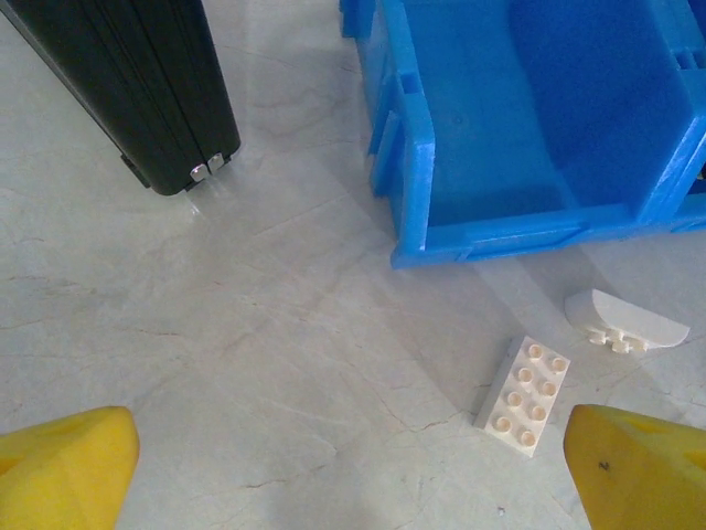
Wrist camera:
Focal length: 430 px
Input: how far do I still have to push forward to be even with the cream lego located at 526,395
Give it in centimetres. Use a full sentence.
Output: The along-axis distance from the fingertips to the cream lego located at 526,395 works out to 12.8 cm.
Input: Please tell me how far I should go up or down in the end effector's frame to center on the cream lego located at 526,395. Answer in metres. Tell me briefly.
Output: The gripper should go 0.109 m down.
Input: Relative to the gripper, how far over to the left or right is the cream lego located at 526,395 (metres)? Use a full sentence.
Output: The side offset from the fingertips to the cream lego located at 526,395 works out to 0.107 m to the right.
